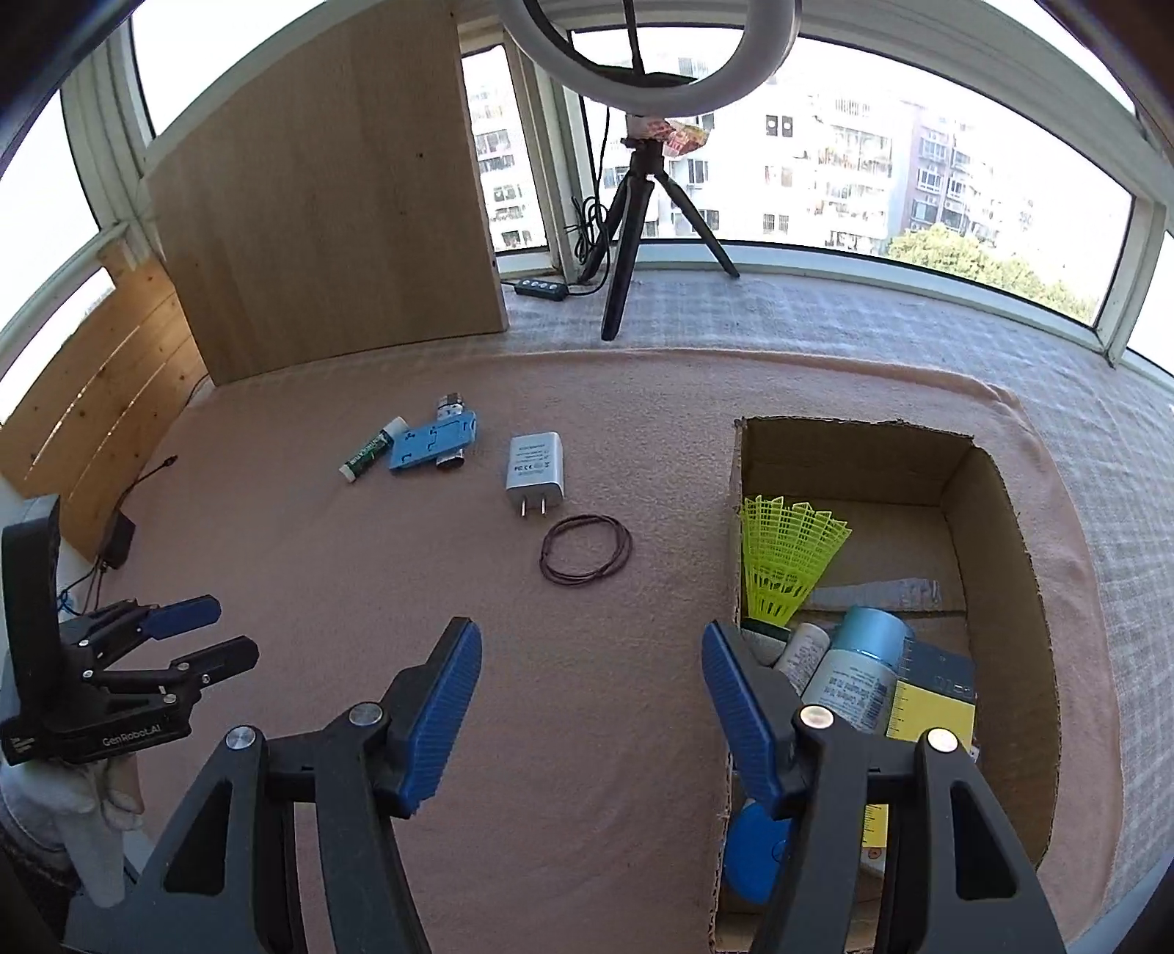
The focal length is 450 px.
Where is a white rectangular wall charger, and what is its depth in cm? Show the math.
Location: (536, 455)
Edge pixels: (506, 475), (563, 473)
Size in pixels = sqrt((563 - 506)**2 + (475 - 473)**2) = 57 px
Real size ~ 3.7 cm
Depth = focal length * real size / size in pixels = 450 * 3.7 / 57 = 29.2 cm
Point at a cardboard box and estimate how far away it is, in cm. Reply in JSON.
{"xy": [923, 501], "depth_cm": 24.6}
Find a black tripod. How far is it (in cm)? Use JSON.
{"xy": [629, 207], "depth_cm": 34.4}
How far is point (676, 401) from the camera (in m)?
0.342
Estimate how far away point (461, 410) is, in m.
0.363
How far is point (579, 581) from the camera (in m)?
0.263
